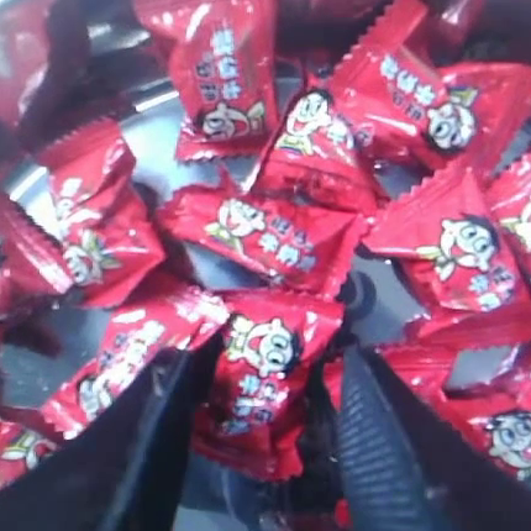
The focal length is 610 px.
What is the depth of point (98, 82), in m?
0.142
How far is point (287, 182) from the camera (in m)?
0.134
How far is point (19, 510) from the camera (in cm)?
6.5
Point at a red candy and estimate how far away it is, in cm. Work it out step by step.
Pixel: (251, 421)
Edges: (244, 471), (286, 293)
Size in pixels = sqrt((286 - 244)**2 + (471 - 293)**2) = 183 px
Actual size ~ 3.7 cm
Distance from the camera = focal length * actual size / size in pixels = 610 * 3.7 / 183 = 12.3 cm
